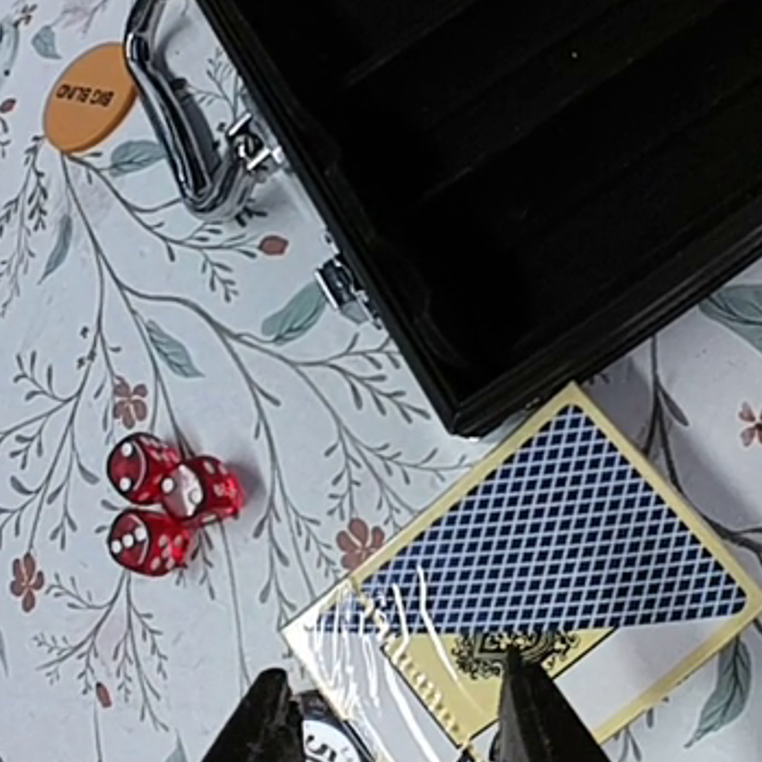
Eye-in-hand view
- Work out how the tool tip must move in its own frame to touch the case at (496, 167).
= Right: 2.5 centimeters / up: 4.5 centimeters / forward: 11.1 centimeters.
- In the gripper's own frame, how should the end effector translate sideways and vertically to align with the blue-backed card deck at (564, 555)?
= Right: 3.5 centimeters / down: 2.0 centimeters.
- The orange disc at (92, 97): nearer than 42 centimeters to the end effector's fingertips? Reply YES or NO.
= YES.
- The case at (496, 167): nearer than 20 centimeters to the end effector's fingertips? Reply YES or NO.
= YES.
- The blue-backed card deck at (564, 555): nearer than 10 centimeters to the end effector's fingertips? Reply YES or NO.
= YES.
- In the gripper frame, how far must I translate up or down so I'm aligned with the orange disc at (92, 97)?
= Up: 5.2 centimeters.
